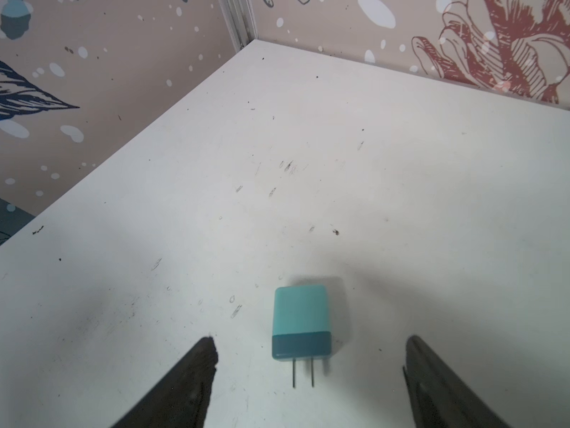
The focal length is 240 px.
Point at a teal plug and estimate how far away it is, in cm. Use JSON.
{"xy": [301, 322], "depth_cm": 16.9}
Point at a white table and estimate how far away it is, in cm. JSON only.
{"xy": [450, 222], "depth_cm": 22.3}
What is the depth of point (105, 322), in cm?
21.3
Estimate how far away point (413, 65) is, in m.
0.375
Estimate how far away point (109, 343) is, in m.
0.203
